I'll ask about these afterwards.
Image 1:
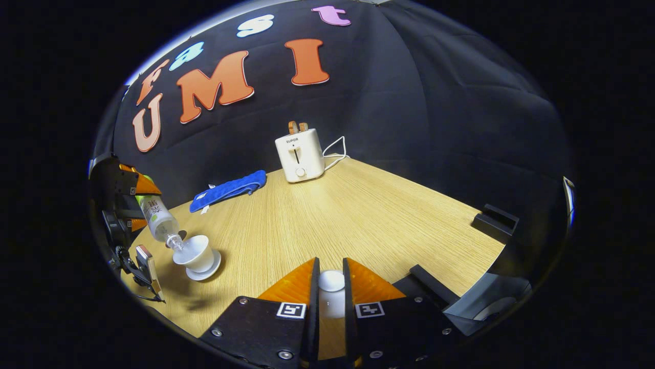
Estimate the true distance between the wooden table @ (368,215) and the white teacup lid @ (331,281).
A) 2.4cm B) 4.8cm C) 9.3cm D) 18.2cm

D

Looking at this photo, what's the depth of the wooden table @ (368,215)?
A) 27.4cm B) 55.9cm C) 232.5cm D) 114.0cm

A

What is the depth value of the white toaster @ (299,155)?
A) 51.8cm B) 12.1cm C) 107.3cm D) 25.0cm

A

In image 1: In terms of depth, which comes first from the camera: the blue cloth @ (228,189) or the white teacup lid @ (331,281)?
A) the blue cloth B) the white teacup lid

B

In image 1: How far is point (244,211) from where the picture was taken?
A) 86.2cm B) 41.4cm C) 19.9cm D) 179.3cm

B

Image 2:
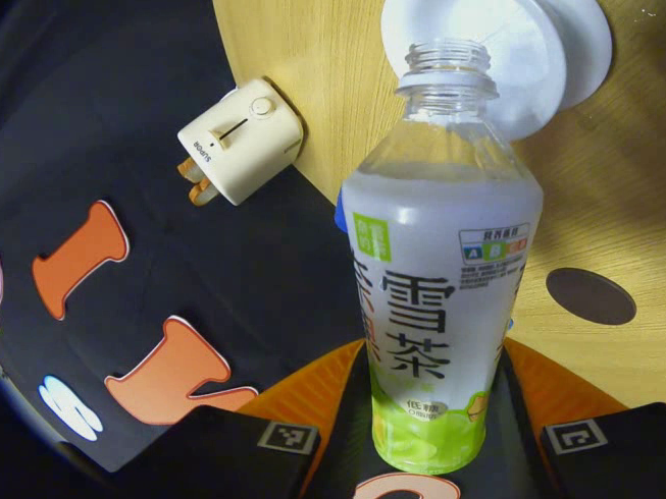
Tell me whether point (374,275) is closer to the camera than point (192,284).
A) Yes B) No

A

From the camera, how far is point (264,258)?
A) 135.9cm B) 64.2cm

B

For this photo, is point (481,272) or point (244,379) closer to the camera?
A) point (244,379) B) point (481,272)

B

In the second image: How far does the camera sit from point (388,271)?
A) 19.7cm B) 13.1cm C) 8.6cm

C

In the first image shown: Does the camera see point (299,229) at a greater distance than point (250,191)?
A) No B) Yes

A

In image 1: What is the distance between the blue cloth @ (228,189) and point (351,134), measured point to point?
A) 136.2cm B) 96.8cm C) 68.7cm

C

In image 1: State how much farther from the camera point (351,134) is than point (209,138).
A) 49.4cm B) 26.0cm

B

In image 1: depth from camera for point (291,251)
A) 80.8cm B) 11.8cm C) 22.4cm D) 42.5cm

C

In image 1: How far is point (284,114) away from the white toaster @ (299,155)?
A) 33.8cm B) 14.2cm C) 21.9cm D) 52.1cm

A

